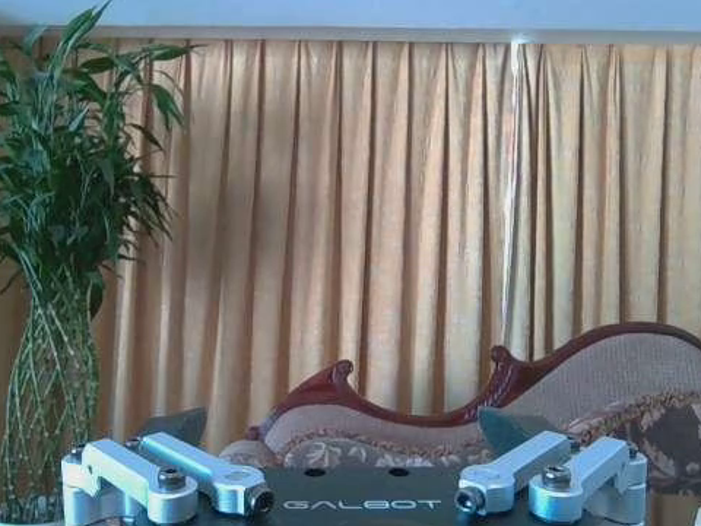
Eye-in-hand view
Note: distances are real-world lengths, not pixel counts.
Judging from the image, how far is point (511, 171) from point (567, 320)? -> 730 mm
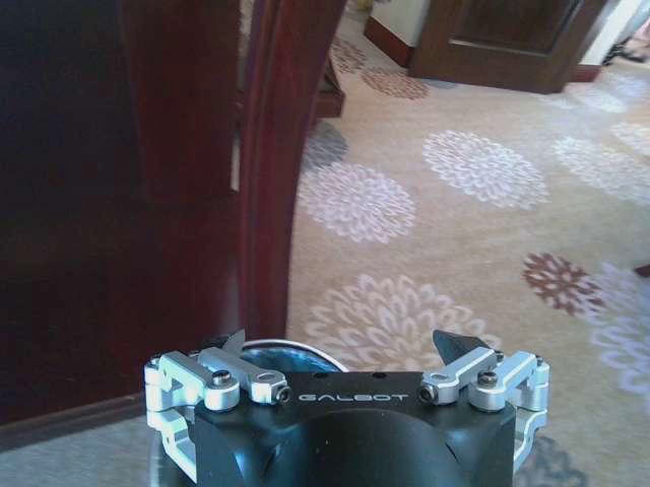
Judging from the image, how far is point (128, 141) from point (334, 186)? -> 551 mm
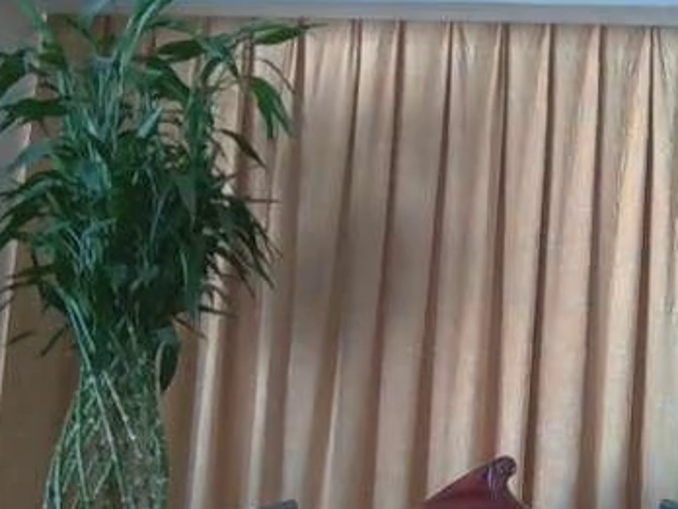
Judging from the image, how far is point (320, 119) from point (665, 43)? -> 1227 mm
